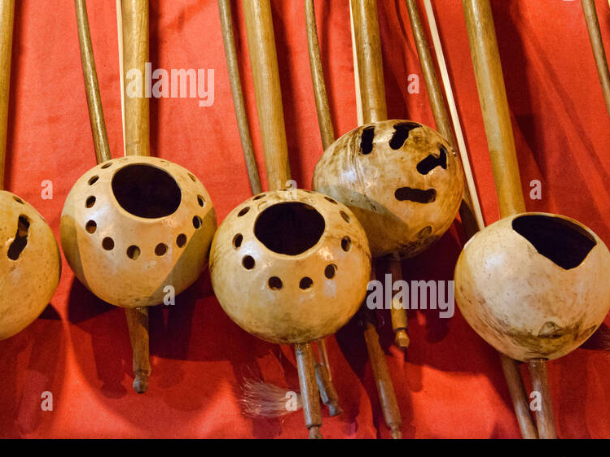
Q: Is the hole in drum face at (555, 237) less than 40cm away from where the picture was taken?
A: no
